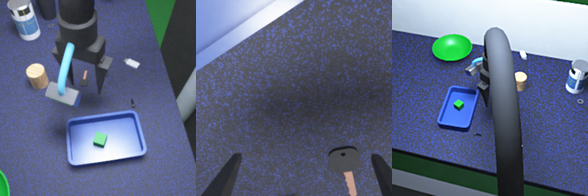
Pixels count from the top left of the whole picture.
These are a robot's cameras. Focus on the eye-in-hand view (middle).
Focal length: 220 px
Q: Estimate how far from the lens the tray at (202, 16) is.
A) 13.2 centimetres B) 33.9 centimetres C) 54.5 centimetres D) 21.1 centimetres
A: A
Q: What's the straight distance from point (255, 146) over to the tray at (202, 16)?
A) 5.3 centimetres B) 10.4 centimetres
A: B
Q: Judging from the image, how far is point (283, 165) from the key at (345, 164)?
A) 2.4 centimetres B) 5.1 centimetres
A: B
